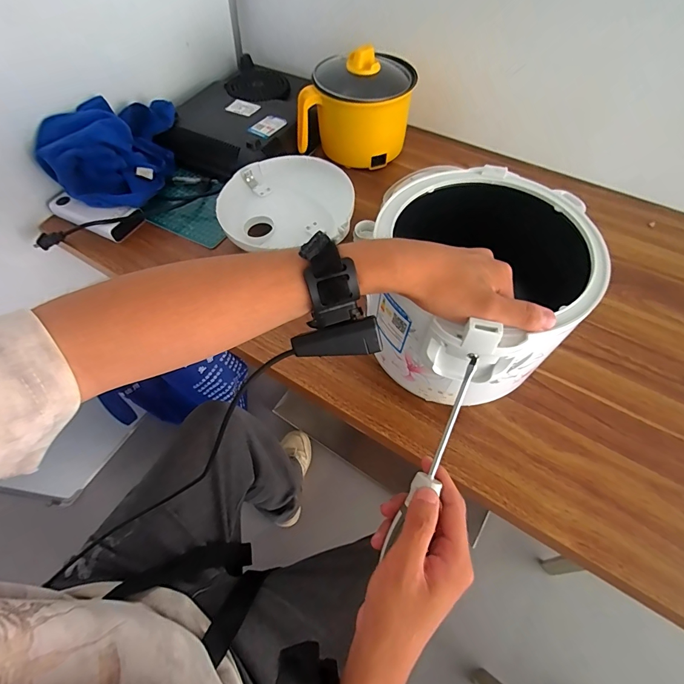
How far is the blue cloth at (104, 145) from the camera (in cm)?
60.7
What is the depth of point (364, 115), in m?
0.562
